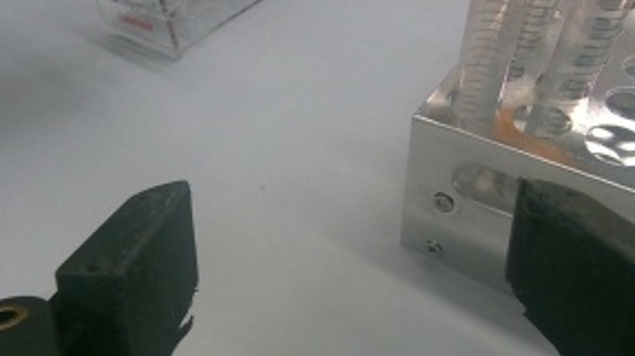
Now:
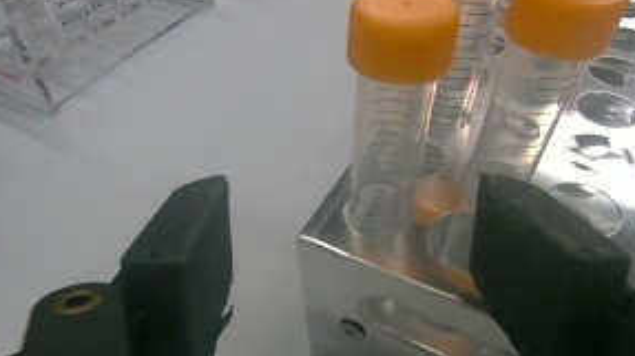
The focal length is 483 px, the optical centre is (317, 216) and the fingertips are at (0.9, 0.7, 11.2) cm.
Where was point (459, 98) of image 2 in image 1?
[545, 7]
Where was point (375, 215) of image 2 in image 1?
[475, 99]
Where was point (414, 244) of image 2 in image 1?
[504, 122]
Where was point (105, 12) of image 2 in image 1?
out of view
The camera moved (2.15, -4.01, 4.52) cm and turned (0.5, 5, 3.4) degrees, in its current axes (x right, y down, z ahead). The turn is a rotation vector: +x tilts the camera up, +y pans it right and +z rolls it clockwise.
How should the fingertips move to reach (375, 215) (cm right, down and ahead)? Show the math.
Match in image 1: (475, 99)
Lens distortion: small
Corrected for the turn = (475, 99) rotated by (-0.5, -5, -3.4) degrees = (422, 98)
Disparity in y = 98 − 215 = -117 px
Pixels from centre = 98 − 216 = -118 px
Depth = (focal length × move down − pixels from centre × move ahead) / disparity = (483 × (-4.01) − (-118) × 4.52) / (-117) = (-1936.83 − (-533.36)) / (-117) = -1403.47 / (-117) = 12.0 cm
Right of the camera = (x − centre x) × depth / focal length = (375 − 317) × 12.0 / 483 = 1.4 cm
Down from the camera = (y − centre y) × depth / focal length = (215 − 216) × 12.0 / 483 = 0.0 cm
From the fingertips = (right, down, depth) − fingertips = (1.4, 0.0, 12.0) − (0.9, 0.7, 11.2) = (0.5, -0.7, 0.8) cm
Between the fingers? maybe
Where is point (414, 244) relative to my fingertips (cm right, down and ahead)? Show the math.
Match in image 1: (504, 122)
Lens distortion: small
Corrected for the turn = (504, 122) rotated by (-0.5, -5, -3.4) degrees = (451, 120)
Disparity in y = 120 − 244 = -124 px
Pixels from centre = 120 − 216 = -96 px
Depth = (focal length × move down − pixels from centre × move ahead) / disparity = (483 × (-4.01) − (-96) × 4.52) / (-124) = (-1936.83 − (-433.92)) / (-124) = -1502.91 / (-124) = 12.1 cm
Right of the camera = (x − centre x) × depth / focal length = (414 − 317) × 12.1 / 483 = 2.4 cm
Down from the camera = (y − centre y) × depth / focal length = (244 − 216) × 12.1 / 483 = 0.7 cm
From the fingertips = (right, down, depth) − fingertips = (2.4, 0.7, 12.1) − (0.9, 0.7, 11.2) = (1.5, 0.0, 0.9) cm
Between the fingers? maybe
